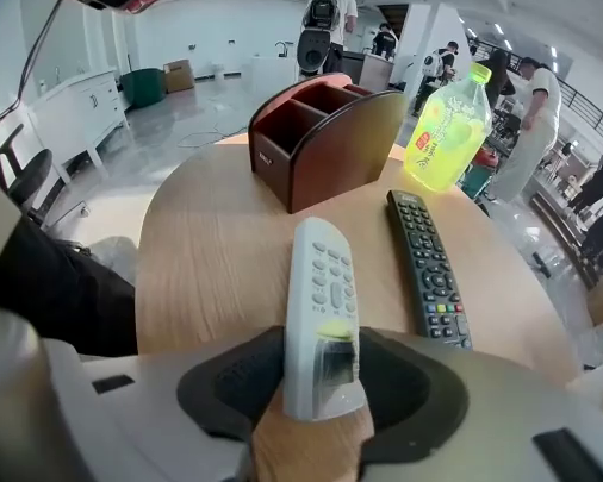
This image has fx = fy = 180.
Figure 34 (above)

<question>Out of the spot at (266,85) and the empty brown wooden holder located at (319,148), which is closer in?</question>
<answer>The empty brown wooden holder located at (319,148), by the look of it.</answer>
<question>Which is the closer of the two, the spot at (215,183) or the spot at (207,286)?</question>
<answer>Should be the spot at (207,286).</answer>
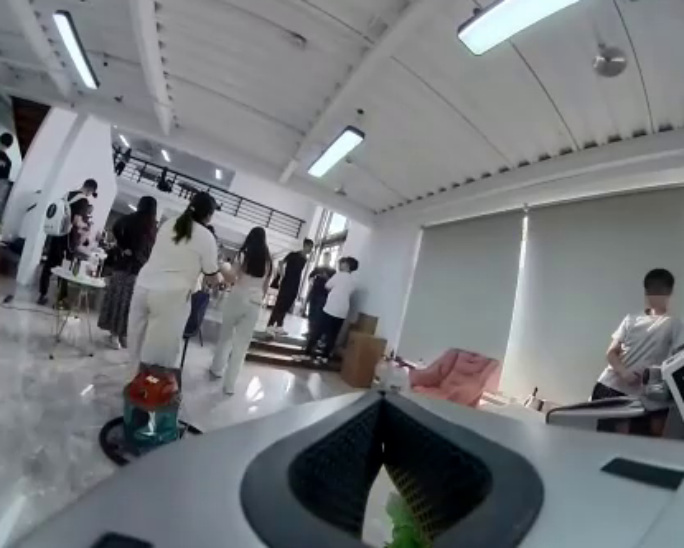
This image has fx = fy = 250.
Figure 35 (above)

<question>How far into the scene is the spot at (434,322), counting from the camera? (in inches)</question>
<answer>It's 123.7 in away.</answer>
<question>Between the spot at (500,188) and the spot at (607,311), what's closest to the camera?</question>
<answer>I'd say the spot at (607,311).</answer>
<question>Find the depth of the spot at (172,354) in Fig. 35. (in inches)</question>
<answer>Its depth is about 62.1 in.</answer>
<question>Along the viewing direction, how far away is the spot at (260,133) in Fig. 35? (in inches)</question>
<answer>Its depth is about 119.3 in.</answer>
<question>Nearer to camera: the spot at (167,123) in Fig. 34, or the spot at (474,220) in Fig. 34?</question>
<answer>The spot at (474,220) in Fig. 34 is nearer the lens.</answer>
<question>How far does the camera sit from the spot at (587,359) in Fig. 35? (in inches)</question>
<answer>Approximately 57.8 in.</answer>
